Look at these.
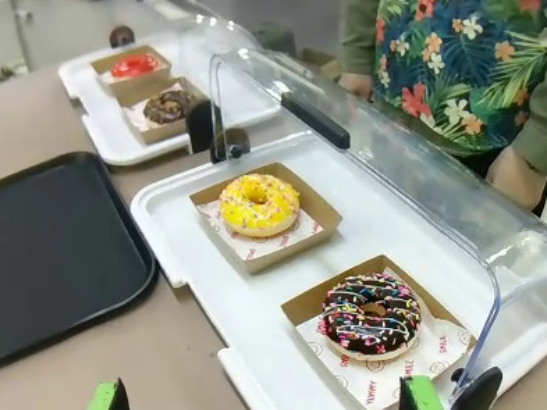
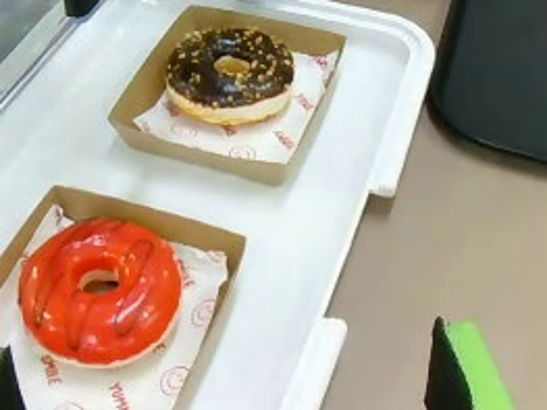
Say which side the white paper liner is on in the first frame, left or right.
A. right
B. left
A

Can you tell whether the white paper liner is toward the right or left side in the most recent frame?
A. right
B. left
B

